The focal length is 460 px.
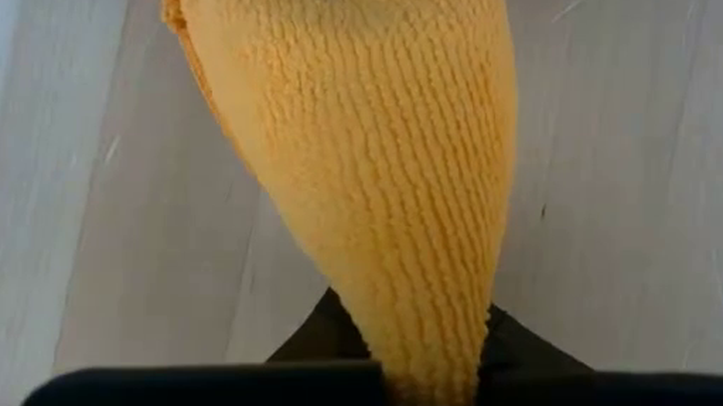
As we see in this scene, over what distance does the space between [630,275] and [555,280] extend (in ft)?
0.049

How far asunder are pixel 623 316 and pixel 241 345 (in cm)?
8.2

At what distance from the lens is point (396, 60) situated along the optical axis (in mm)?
78

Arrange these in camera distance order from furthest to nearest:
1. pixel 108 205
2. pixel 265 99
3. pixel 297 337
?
pixel 108 205 → pixel 265 99 → pixel 297 337

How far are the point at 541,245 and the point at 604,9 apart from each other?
0.163 feet

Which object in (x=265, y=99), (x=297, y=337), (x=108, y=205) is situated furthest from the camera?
(x=108, y=205)

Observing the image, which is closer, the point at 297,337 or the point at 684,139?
the point at 297,337

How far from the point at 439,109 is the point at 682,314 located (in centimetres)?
6.7

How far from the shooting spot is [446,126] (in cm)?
7.7

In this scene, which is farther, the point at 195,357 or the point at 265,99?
the point at 195,357

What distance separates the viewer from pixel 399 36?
0.079m

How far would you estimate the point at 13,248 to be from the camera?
109 millimetres

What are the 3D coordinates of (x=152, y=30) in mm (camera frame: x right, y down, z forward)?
(-48, -40, 103)

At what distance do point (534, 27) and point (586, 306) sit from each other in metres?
0.059

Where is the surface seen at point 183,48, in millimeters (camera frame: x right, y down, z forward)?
(-41, -35, 103)

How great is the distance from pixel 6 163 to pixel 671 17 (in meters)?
0.151

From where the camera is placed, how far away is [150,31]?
103 millimetres

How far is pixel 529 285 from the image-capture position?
9.7cm

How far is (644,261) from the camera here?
3.69 inches

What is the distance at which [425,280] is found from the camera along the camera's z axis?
0.235 feet

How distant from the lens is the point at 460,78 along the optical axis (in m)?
0.078

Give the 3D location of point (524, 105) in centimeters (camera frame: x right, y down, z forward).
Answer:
(3.4, -2.0, 9.5)

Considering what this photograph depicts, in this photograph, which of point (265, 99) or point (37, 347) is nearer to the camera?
point (265, 99)
